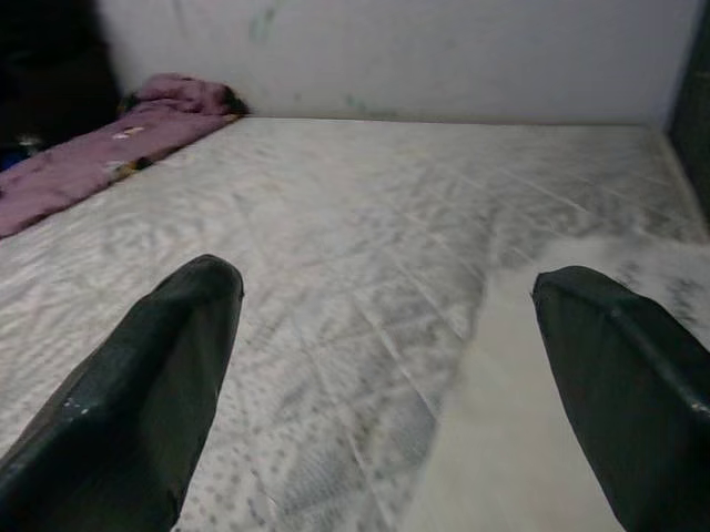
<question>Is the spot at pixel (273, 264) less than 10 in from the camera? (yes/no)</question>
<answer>No.</answer>
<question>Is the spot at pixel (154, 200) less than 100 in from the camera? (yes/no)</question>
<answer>Yes.</answer>
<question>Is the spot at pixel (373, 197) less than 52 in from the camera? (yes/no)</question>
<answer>Yes.</answer>
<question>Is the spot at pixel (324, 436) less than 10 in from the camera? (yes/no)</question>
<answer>No.</answer>
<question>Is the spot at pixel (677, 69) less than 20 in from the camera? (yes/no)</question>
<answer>No.</answer>
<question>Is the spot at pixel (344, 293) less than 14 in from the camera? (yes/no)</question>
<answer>No.</answer>
